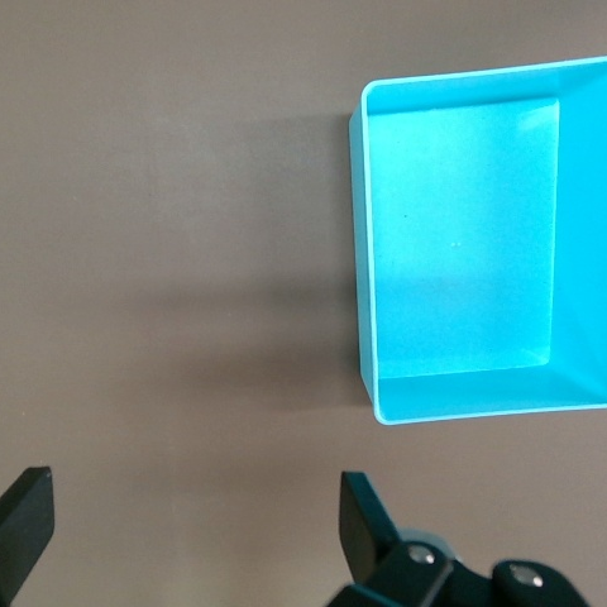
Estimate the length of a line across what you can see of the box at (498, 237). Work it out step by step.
Physical span ≈ 32.3 cm
Opposite edges: (491, 69), (506, 413)
Span in the image = √((506 − 491)² + (413 − 69)²) = 344 px
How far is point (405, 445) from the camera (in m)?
0.588
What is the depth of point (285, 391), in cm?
57.9
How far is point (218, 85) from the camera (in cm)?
51.8
